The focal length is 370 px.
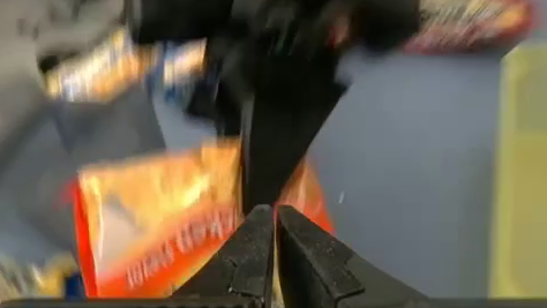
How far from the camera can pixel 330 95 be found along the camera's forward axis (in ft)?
0.60

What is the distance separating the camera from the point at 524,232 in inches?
9.11

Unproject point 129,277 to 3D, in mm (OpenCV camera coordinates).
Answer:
(-62, 53, 155)

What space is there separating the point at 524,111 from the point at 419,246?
126 mm

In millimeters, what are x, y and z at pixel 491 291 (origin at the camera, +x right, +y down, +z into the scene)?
(116, 74, 210)

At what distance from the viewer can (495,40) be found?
357 mm

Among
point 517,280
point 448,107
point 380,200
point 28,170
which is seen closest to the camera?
point 517,280

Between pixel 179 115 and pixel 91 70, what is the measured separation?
13.6 centimetres

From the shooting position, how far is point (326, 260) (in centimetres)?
7.3

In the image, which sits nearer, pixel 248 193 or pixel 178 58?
pixel 248 193

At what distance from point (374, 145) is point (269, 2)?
18.3 centimetres

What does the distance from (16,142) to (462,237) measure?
0.41 m

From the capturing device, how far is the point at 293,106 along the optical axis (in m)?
0.18

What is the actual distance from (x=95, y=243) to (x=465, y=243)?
20.7 cm

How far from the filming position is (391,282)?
6.5 centimetres

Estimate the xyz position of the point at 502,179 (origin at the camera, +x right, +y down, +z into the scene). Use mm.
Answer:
(116, 13, 199)

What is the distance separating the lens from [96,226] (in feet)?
0.52

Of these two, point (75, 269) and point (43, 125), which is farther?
point (43, 125)

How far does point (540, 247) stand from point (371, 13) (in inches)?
6.93

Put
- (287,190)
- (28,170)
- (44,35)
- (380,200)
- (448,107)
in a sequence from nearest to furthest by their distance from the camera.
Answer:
1. (287,190)
2. (380,200)
3. (448,107)
4. (28,170)
5. (44,35)

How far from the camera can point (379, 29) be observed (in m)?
0.15

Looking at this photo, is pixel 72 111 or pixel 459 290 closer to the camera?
pixel 459 290

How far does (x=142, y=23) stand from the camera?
0.598 feet
